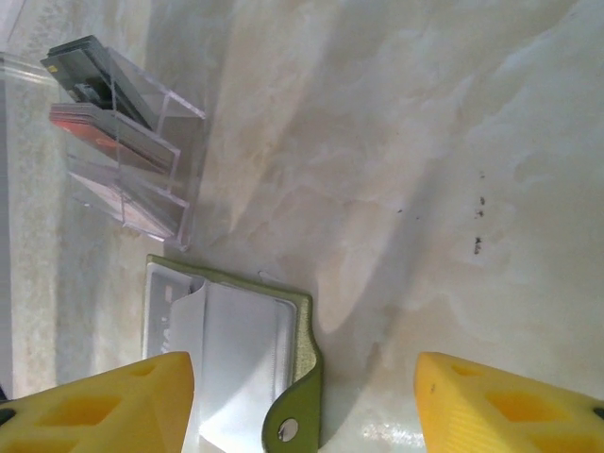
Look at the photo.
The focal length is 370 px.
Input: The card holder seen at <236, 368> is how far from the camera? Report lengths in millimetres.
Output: 209 millimetres or so.
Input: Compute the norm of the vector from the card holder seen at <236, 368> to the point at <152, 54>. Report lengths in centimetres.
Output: 25.5 centimetres
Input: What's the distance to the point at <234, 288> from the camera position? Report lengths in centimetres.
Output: Its depth is about 21.6 centimetres.
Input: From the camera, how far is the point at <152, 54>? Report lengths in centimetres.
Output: I'd say 30.1 centimetres.
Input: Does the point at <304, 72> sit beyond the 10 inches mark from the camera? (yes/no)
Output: no
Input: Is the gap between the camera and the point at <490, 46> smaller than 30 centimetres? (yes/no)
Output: yes
